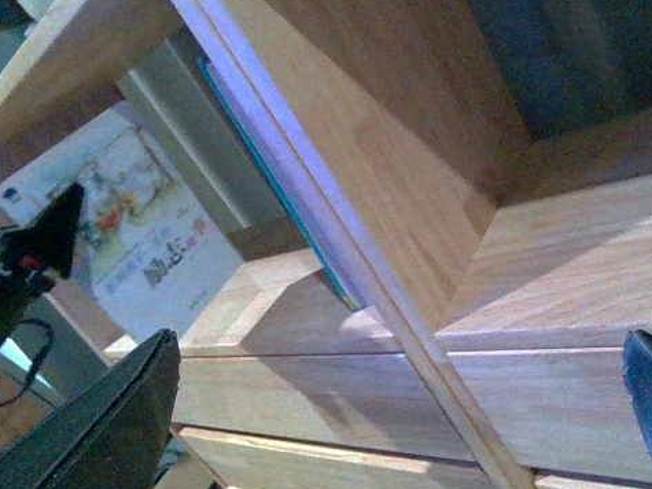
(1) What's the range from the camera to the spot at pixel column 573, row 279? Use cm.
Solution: around 37.0 cm
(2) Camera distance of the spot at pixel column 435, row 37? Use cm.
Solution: around 49.3 cm
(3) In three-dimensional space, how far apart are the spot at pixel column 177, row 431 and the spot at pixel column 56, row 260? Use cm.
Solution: around 52.5 cm
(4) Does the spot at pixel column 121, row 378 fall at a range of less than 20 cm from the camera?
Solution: yes
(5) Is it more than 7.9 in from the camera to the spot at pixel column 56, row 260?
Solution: yes
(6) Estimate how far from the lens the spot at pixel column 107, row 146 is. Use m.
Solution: around 0.573 m
